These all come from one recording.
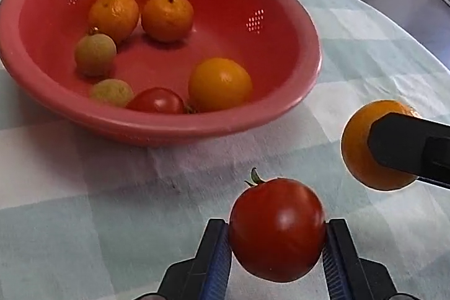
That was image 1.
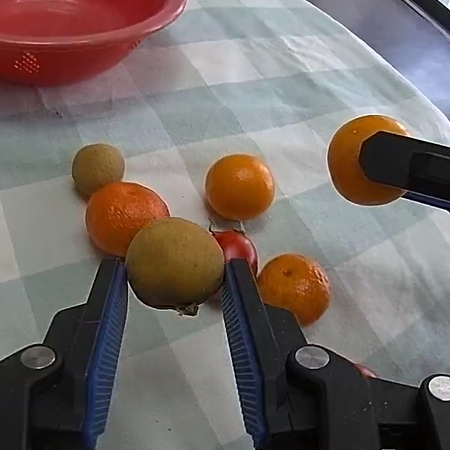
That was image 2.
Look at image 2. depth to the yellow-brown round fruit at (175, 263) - 11.5 centimeters.
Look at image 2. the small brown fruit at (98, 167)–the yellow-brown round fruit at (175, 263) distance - 11.8 centimeters.
